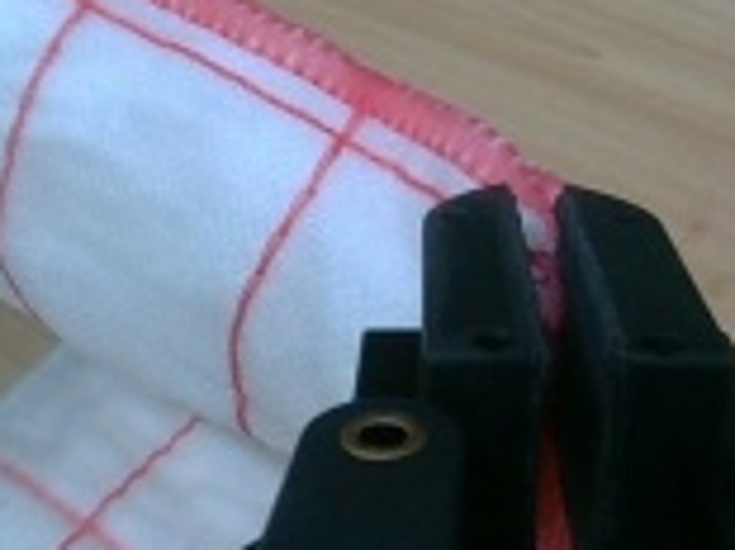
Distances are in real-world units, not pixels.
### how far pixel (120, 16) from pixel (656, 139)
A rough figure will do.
Approx. 18 centimeters

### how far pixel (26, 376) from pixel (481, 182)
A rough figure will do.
Approx. 17 centimeters

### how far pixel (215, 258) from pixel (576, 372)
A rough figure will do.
Approx. 5 centimeters

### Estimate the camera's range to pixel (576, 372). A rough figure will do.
Approx. 8 centimeters

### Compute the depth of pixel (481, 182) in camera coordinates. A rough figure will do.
Approx. 10 centimeters

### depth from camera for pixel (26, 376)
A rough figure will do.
Approx. 24 centimeters

